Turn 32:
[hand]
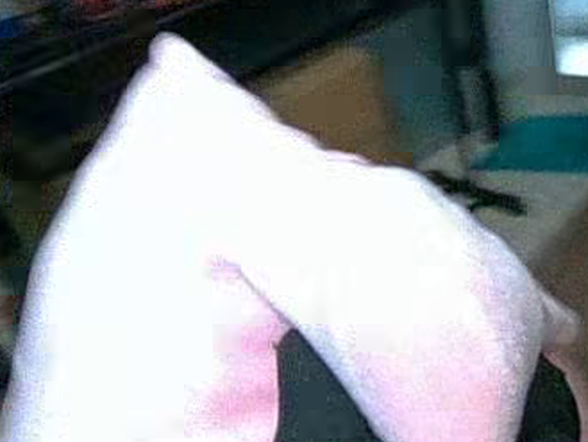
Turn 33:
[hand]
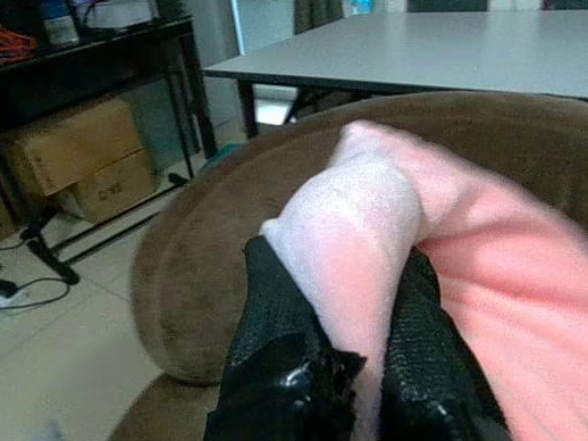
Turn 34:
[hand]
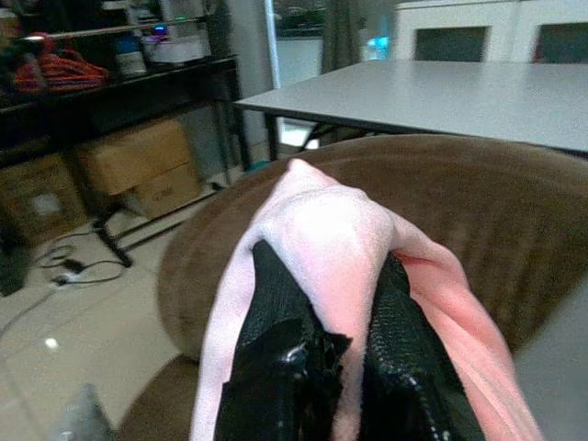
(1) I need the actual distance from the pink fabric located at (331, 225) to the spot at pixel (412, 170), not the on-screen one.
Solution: I'd say 0.542 meters.
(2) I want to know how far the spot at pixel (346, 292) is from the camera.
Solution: The depth is 0.061 meters.
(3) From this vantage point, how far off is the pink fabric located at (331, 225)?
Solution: Looks like 0.065 meters.
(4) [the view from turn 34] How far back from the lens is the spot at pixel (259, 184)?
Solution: That's 0.649 meters.
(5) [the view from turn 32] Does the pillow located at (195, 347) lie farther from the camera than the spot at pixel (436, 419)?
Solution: Yes.
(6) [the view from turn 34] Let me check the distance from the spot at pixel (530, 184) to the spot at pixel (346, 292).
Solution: 0.521 meters or so.
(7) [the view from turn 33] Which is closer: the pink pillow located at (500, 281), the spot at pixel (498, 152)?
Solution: The pink pillow located at (500, 281) is nearer.
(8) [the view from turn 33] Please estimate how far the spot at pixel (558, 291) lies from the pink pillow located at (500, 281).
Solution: They're about 0.012 meters apart.
